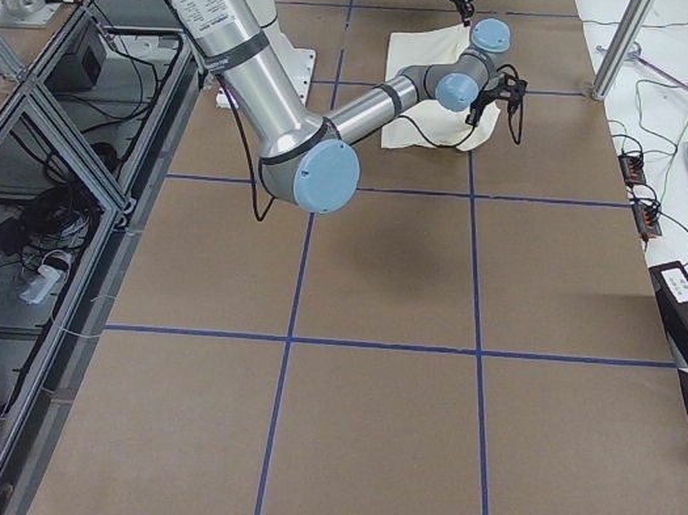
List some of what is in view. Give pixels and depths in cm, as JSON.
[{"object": "aluminium frame rack", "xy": [88, 97], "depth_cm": 245.3}, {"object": "reacher grabber stick", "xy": [636, 54], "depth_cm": 168.7}, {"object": "grey aluminium frame post", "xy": [641, 9], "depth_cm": 118.6}, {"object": "black box under rack", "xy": [77, 70], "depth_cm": 240.7}]
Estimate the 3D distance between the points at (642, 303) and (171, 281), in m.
1.052
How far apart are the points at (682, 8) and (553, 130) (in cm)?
101.5
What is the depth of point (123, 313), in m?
1.050
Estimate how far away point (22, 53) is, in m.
1.576
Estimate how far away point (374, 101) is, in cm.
97.1
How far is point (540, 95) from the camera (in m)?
1.451
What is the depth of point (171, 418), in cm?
93.3
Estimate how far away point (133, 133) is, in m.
2.312
